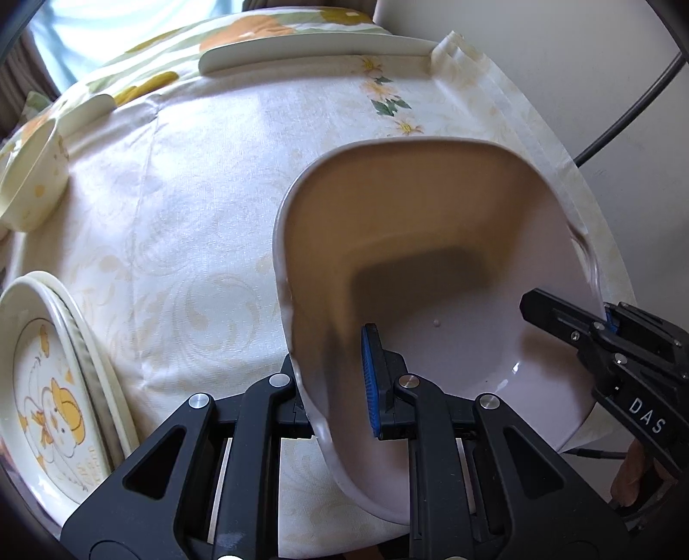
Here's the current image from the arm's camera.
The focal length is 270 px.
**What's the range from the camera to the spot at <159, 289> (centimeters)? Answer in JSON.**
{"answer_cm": 11.7}

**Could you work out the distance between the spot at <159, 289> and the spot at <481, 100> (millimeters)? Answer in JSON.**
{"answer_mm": 279}

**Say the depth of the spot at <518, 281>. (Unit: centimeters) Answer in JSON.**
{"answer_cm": 13.1}

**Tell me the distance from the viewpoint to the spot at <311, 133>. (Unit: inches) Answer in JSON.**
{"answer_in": 6.5}

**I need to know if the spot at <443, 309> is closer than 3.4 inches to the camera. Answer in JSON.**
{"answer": false}

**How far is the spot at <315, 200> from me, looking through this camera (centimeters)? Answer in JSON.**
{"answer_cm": 9.1}

